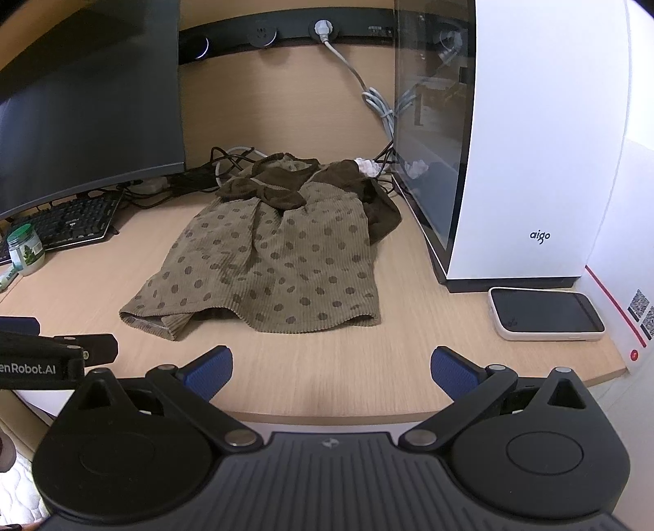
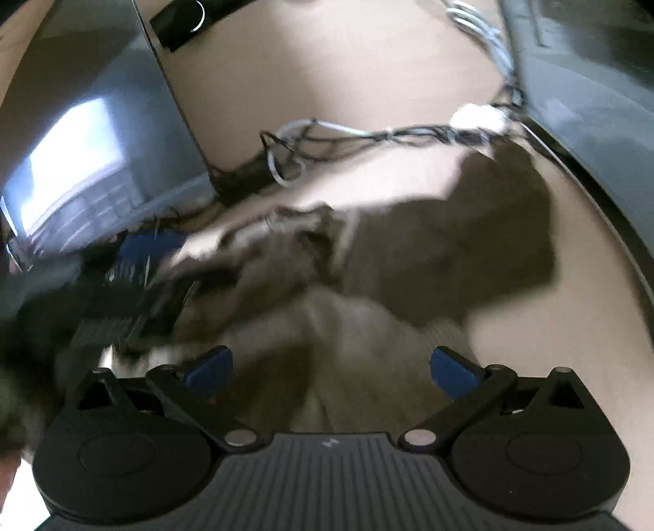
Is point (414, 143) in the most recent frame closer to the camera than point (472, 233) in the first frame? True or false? false
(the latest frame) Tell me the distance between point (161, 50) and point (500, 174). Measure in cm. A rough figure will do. 56
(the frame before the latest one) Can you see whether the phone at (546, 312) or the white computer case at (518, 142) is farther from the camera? phone
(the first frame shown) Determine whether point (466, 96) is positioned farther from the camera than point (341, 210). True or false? false
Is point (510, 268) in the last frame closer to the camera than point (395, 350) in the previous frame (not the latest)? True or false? true
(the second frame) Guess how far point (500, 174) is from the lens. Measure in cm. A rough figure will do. 23
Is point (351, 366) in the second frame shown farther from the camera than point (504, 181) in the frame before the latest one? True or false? false
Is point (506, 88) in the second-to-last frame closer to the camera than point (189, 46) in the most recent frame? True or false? true
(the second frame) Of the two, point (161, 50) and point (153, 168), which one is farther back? point (161, 50)
